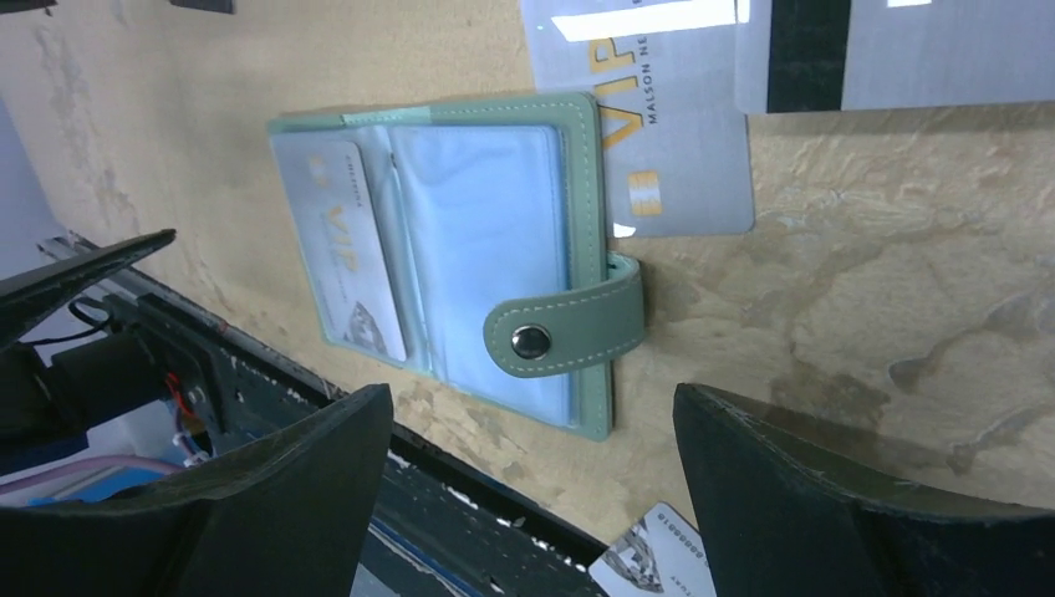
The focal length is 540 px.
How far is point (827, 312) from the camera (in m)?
0.12
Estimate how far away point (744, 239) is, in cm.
12.6
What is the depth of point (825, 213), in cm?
11.3
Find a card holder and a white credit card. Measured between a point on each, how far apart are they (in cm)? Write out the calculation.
Card holder: pixel (518, 304), depth ≈ 13.0 cm
White credit card: pixel (320, 161), depth ≈ 19.7 cm
Offset in the image plane ≈ 9.1 cm
Depth offset = 19.7 - 13.0 = 6.7 cm
Total distance = √(offset in the image plane² + depth offset²) = √(9.1² + 6.7²) = 11.3 cm
